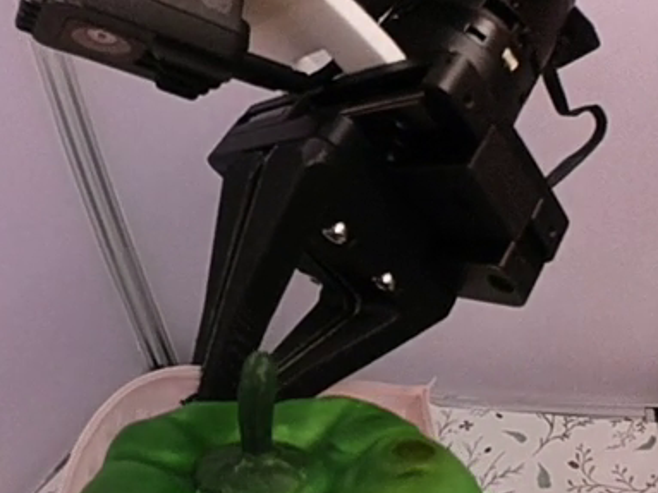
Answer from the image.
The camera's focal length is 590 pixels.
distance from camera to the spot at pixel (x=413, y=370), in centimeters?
about 66cm
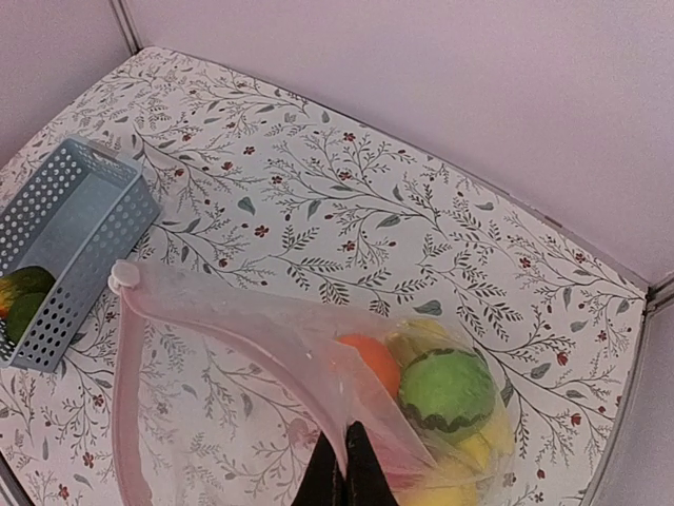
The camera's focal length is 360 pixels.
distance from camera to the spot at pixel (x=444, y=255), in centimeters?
about 41cm
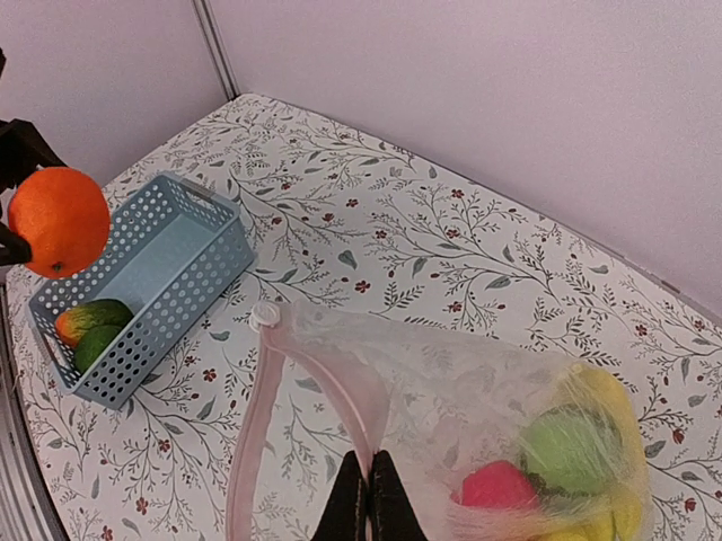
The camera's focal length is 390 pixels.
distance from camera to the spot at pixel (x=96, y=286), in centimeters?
about 48cm
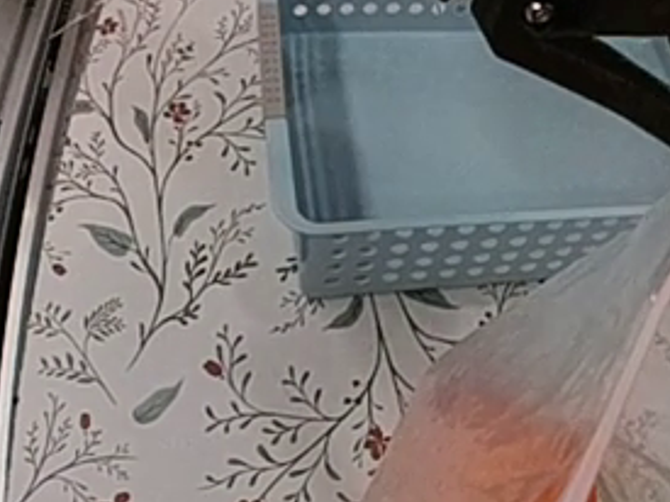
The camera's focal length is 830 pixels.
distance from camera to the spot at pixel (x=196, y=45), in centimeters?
about 52cm
